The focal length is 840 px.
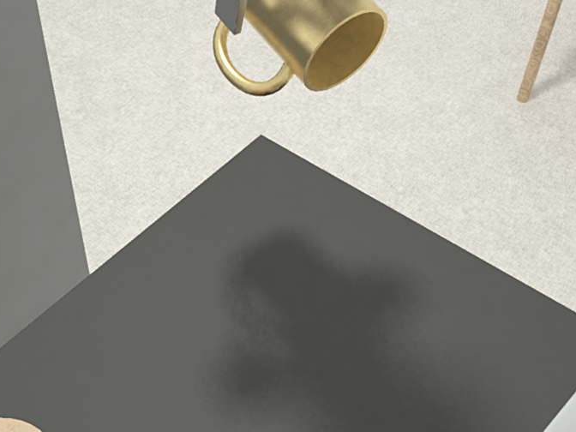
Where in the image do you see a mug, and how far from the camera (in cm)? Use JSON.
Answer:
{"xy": [302, 39], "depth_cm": 52.9}

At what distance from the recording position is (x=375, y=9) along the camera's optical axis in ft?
1.748

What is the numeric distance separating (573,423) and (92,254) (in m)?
1.357

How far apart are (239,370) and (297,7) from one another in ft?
0.950

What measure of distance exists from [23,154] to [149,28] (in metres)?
1.004

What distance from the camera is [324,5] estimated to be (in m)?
0.524

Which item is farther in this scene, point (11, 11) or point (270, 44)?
point (11, 11)

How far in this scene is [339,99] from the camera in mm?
1893

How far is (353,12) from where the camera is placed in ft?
1.710

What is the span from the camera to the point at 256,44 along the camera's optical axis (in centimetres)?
201.6

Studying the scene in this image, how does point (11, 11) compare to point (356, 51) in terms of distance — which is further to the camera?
point (11, 11)

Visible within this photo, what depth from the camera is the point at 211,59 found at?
1.967 metres

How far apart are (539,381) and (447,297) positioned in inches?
4.06

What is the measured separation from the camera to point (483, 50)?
204.7cm

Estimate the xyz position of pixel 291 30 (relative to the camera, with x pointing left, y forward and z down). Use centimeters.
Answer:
(-0.2, 53.3, -11.7)

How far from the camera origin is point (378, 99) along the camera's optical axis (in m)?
1.902

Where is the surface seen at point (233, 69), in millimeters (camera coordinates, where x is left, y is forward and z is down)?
(37, 574, -100)
